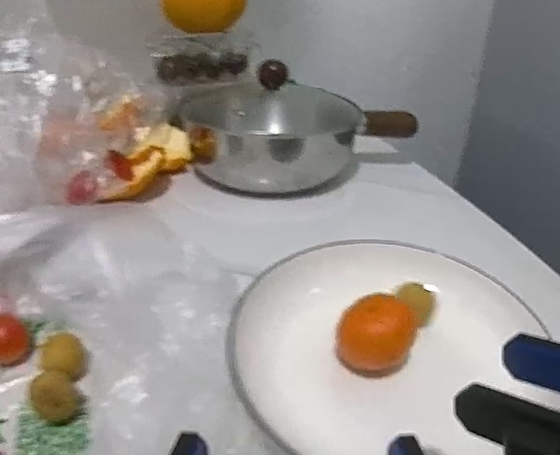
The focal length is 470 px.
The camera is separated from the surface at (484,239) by 37.7 cm.
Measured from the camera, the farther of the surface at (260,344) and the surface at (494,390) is the surface at (260,344).
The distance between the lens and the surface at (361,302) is 23.0 cm.
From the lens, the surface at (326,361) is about 23.8 cm away.
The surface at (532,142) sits 52.8 cm from the camera.
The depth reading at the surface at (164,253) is 27.9 cm.
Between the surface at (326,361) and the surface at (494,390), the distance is 11.7 cm.
